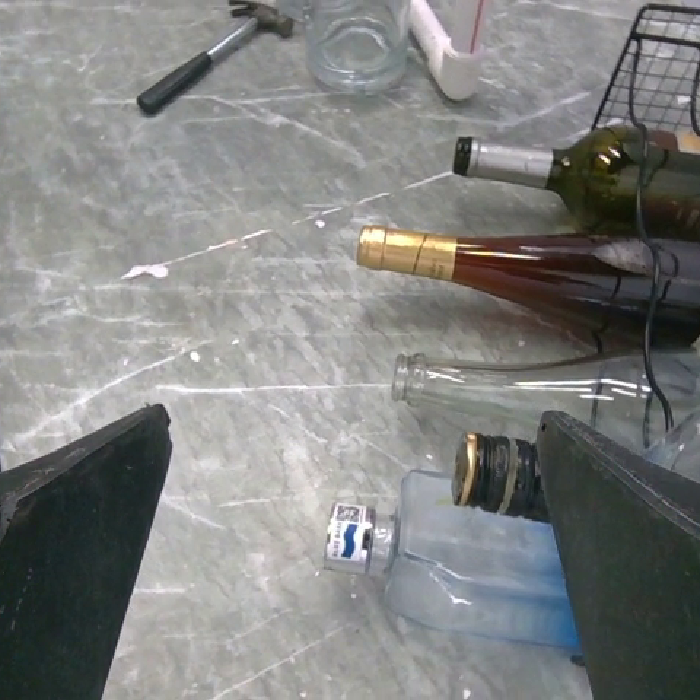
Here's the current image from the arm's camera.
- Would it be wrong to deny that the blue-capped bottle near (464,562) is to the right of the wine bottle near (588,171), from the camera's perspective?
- No.
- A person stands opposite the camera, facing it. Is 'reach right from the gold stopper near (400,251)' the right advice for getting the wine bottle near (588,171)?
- No.
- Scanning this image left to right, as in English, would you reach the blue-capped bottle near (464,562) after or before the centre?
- After.
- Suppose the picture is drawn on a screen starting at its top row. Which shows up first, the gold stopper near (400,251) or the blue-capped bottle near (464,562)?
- The gold stopper.
